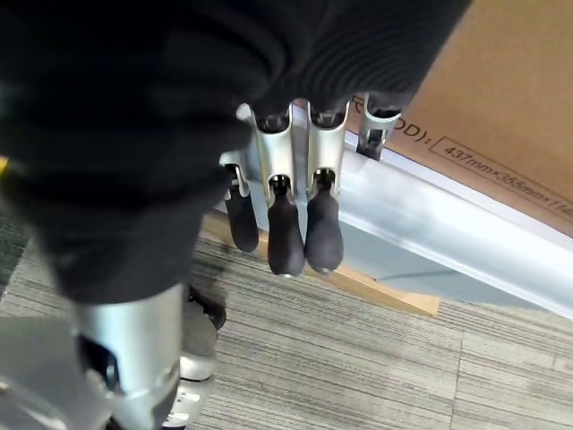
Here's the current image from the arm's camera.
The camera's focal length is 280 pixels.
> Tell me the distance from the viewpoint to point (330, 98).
Approximately 3.2 inches.
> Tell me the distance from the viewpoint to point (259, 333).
Approximately 22.1 inches.
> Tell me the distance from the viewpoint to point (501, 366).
Approximately 24.1 inches.
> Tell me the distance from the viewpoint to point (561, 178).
Approximately 5.9 inches.
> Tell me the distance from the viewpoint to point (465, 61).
Approximately 4.5 inches.
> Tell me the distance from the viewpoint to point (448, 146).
Approximately 6.3 inches.
